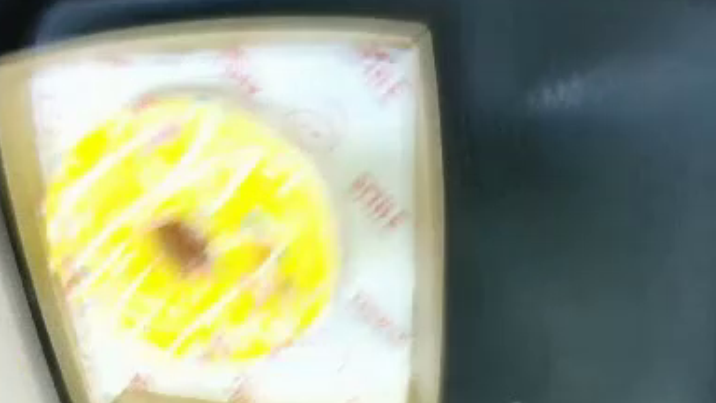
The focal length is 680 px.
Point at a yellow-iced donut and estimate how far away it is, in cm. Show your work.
Pixel: (191, 219)
Endpoints: (72, 148), (322, 311)
Span in pixels = sqrt((322 - 72)^2 + (311 - 148)^2) = 298 px
Physical span: about 9.2 cm
Depth = focal length * physical span / span in pixels = 680 * 9.2 / 298 = 21.0 cm
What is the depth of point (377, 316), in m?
0.212
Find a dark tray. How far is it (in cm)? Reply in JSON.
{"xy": [649, 69], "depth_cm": 18.1}
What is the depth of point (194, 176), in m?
0.193
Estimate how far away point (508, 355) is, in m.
0.236
